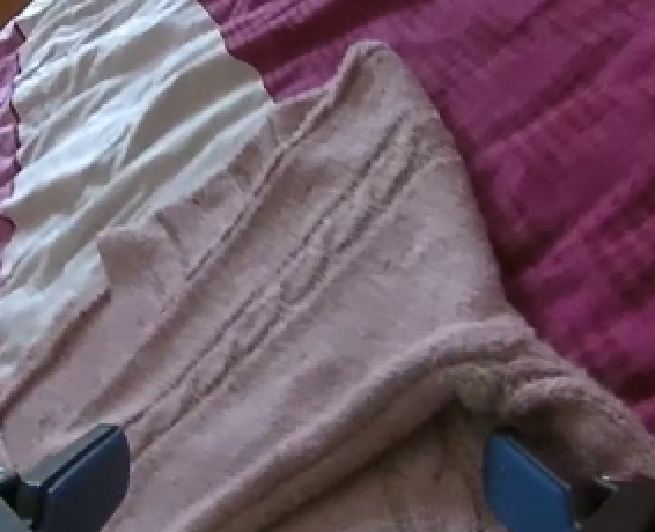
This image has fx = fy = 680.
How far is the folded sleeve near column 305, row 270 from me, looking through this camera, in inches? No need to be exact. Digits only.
10
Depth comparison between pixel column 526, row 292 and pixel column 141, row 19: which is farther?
pixel column 141, row 19
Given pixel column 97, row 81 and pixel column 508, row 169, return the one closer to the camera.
pixel column 508, row 169
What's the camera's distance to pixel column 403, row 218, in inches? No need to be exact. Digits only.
9
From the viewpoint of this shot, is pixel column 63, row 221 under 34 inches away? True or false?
True.
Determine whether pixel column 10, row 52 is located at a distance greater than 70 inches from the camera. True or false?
False.
